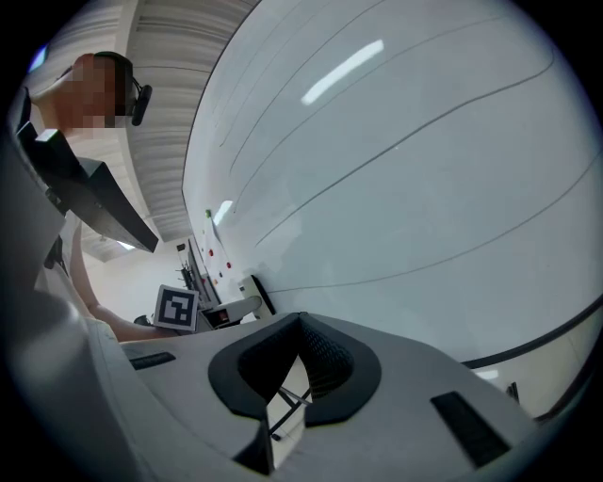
[request] is the camera less than 20cm away from the spot at x=413, y=226
(Y/N)
[reply] Y.
[request] Can you tell me whether the spot at x=335, y=240 or the spot at x=358, y=194 is closer to the camera?
[reply] Should be the spot at x=358, y=194.
[request] What's the camera's distance to the spot at x=187, y=196, in cm?
[reply] 73.0cm.
[request] Say the depth of the spot at x=315, y=129. Measure in cm.
[reply] Roughly 16.2cm.
[request] Depth of the spot at x=171, y=277 from the viewer, in cm?
[reply] Roughly 297.0cm from the viewpoint.
[request] Estimate how far from the lens the spot at x=180, y=280 is. Measure in cm.
[reply] Estimated at 307.6cm.
[request] If you measured straight from the spot at x=315, y=129 to the spot at x=187, y=196 with a ruler, what would you get, in cm?
[reply] approx 94.2cm
